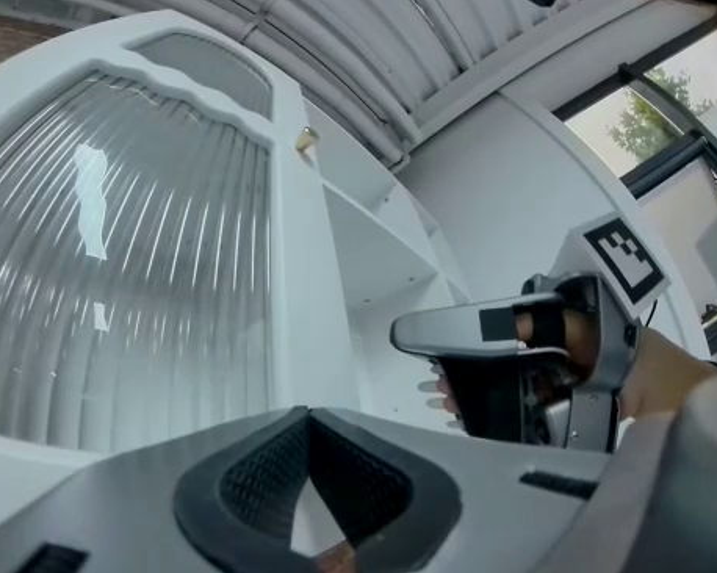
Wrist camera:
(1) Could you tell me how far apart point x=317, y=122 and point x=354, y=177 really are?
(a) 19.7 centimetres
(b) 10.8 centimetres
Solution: (a)
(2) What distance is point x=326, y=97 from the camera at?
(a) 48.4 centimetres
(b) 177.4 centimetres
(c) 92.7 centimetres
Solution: (c)
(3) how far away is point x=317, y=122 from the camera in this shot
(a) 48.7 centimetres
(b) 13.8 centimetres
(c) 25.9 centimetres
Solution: (a)
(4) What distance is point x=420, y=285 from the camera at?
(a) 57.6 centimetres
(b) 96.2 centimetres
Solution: (a)
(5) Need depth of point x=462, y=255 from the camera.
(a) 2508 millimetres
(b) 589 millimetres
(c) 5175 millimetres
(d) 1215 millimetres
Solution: (d)
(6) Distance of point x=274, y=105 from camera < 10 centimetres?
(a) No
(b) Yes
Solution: (a)
